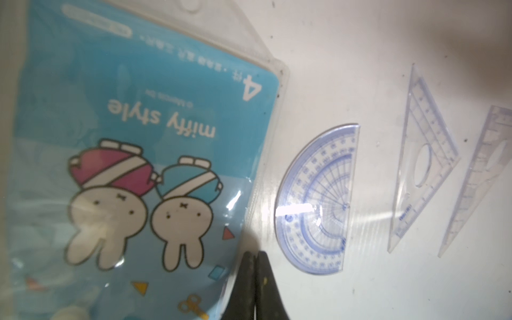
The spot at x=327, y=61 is 0.0 centimetres above the table.
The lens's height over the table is 8.0 centimetres.
